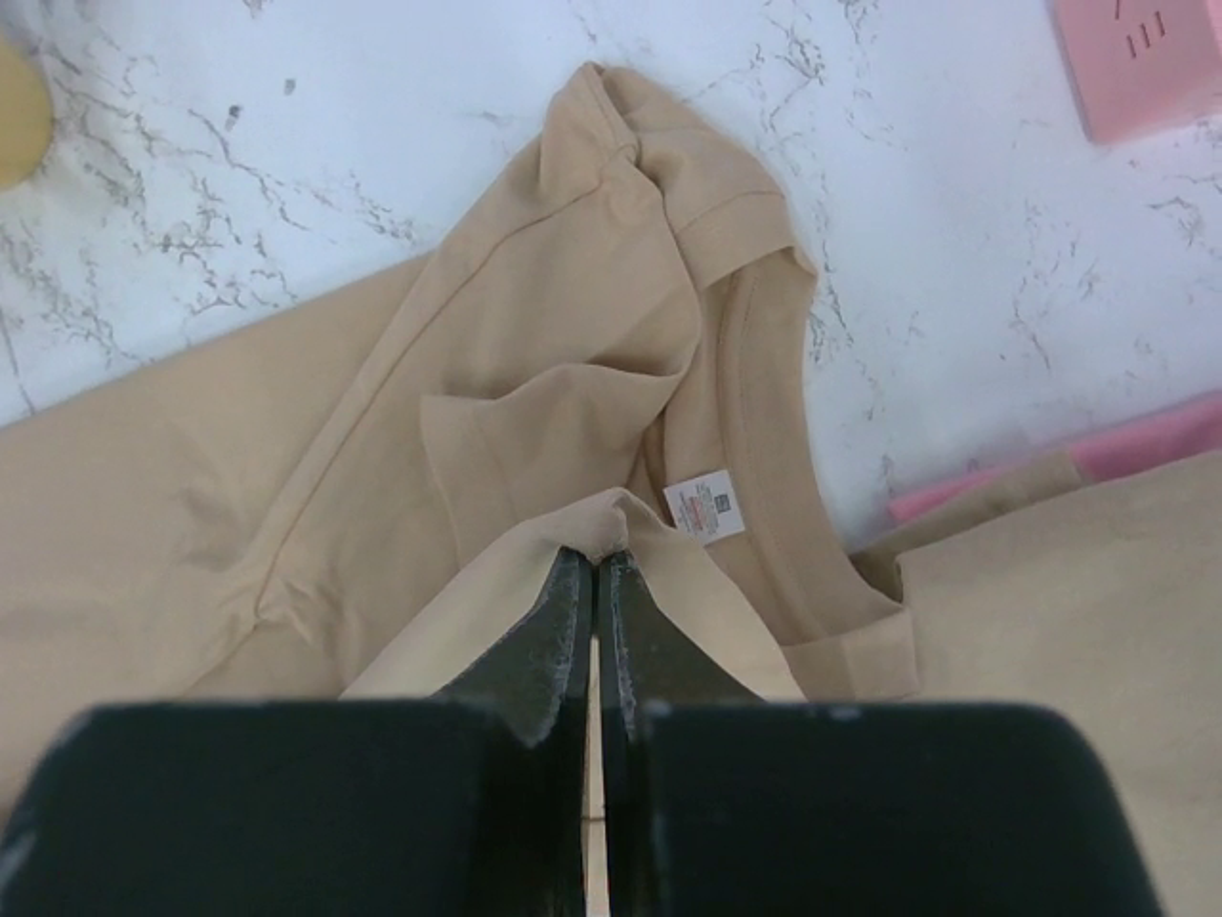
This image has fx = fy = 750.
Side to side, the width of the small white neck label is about 26 mm.
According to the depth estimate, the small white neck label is 280 mm from the camera.
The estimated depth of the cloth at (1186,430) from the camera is 261 mm.
